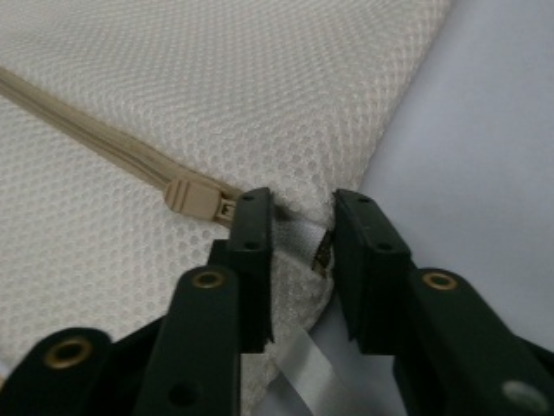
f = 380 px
Q1. Which one is more distant from the lens: the slider at pixel (194, 200) or the spot at pixel (82, 118)?
a) the spot at pixel (82, 118)
b) the slider at pixel (194, 200)
A1. a

Q2. Now find how far the spot at pixel (16, 155) is from the slider at pixel (194, 200).
a) 85.2 cm
b) 40.7 cm
c) 9.2 cm
d) 19.4 cm
A2. c

Q3. Depth estimate for the spot at pixel (521, 61), please.
a) 14.2 cm
b) 20.7 cm
c) 9.7 cm
A3. a

Q4. How far is the spot at pixel (82, 118) away from the spot at pixel (521, 61)?
a) 27.2 cm
b) 10.4 cm
c) 16.8 cm
d) 43.9 cm
A4. c

Q5. Calculate the distance from the spot at pixel (229, 75) to the spot at pixel (6, 328).
a) 28.2 cm
b) 11.0 cm
c) 17.6 cm
A5. b

Q6. How far do you reckon the spot at pixel (71, 205) is from the spot at pixel (277, 91)?
a) 14.8 cm
b) 27.6 cm
c) 8.0 cm
A6. c

